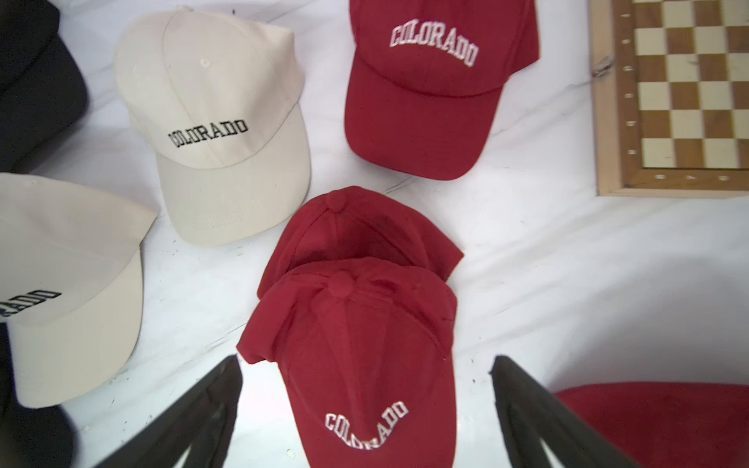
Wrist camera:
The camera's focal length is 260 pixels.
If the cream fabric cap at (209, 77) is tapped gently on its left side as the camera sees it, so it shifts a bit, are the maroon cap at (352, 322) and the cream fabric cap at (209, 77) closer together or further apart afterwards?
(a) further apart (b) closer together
b
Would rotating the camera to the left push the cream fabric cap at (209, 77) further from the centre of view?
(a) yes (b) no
b
